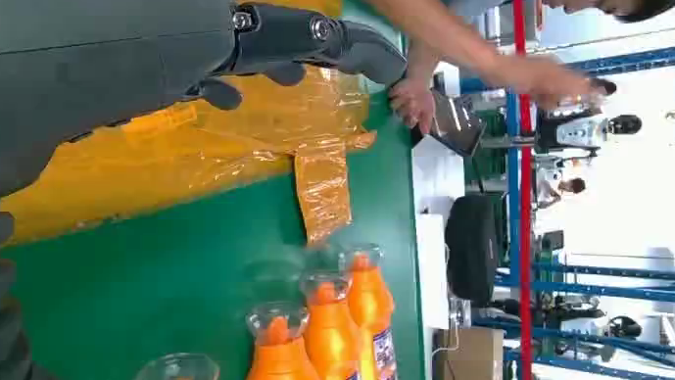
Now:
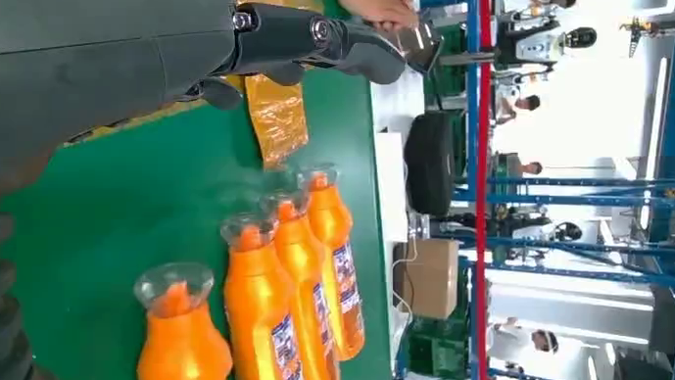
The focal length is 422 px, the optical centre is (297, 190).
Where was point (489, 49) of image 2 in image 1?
[529, 134]
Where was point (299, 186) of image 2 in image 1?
[340, 266]
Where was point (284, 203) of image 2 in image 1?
[324, 284]
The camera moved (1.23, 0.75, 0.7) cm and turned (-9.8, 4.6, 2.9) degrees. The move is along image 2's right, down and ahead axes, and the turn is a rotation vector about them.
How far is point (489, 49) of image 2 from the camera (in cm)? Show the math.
In image 1: (529, 134)
Lens distortion: small
Without the rotation = (529, 134) rotated by (9.8, -4.6, -2.9) degrees = (490, 51)
Shift in y = 51 - 49 = 2 px, too small to triangulate
Depth ≈ 208.9 cm
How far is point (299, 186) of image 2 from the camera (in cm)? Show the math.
In image 1: (340, 266)
Lens distortion: small
Without the rotation = (340, 266) rotated by (9.8, -4.6, -2.9) degrees = (307, 191)
Shift in x = 307 - 299 = 8 px, too small to triangulate
Depth ≈ 58.2 cm
